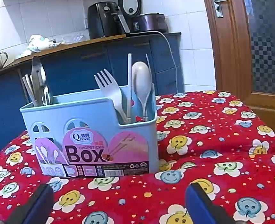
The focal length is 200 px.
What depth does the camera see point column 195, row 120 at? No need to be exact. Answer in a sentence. From where the picture was taken, point column 195, row 120 is about 37 centimeters away.
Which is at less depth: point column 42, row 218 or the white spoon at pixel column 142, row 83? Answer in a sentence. Checking point column 42, row 218 against the white spoon at pixel column 142, row 83, the one with less depth is point column 42, row 218.
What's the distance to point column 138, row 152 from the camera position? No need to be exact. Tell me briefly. Point column 138, row 152 sits 25 centimeters from the camera.
